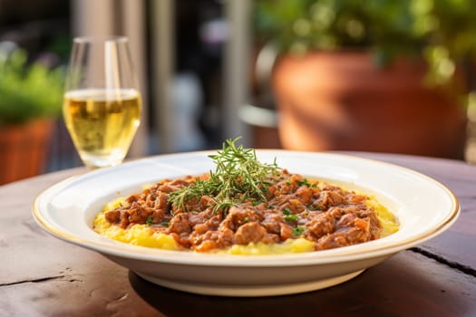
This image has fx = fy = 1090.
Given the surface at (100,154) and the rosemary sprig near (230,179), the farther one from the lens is the surface at (100,154).
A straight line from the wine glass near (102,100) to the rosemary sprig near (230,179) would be 0.223m long.
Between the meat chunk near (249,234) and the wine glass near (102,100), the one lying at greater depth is the wine glass.
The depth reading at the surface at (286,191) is 0.830m.
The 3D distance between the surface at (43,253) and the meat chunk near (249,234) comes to 0.178m.
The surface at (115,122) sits 0.987m from the camera.
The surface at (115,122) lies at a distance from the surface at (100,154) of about 0.032m.
